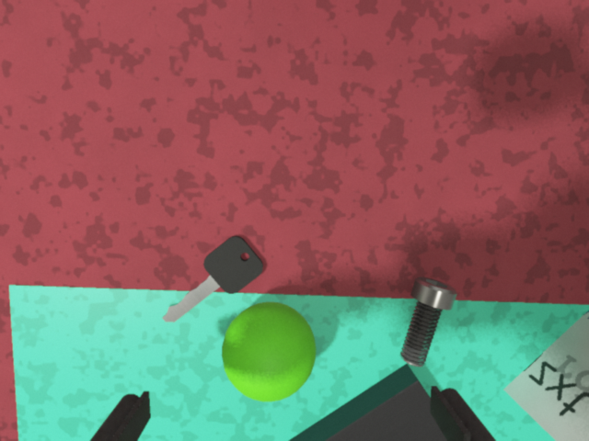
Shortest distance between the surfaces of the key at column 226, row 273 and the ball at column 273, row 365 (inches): 0.4
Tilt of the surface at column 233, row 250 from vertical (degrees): 90
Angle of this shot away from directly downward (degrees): 9
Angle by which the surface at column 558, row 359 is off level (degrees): 90
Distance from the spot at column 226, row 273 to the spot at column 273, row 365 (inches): 1.9
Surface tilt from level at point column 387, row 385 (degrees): 90
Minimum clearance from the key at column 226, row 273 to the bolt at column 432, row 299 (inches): 2.7
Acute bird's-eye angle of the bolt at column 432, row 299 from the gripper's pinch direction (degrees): 75
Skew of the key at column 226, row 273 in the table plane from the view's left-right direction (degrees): 38
